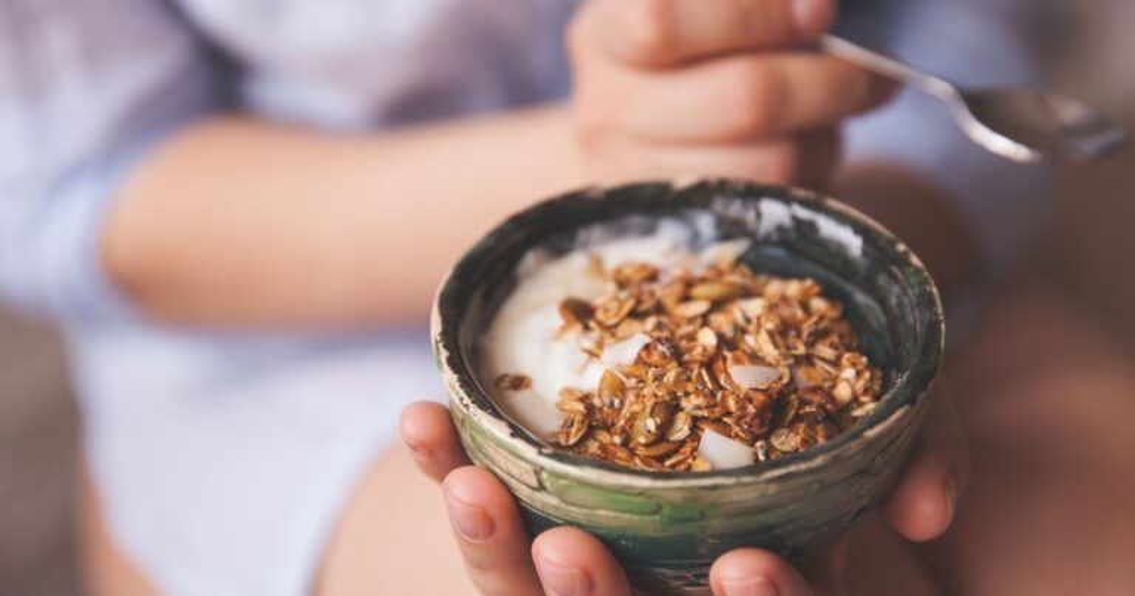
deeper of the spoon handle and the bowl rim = the spoon handle
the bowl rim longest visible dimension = 0.107 meters
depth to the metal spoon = 0.485 meters
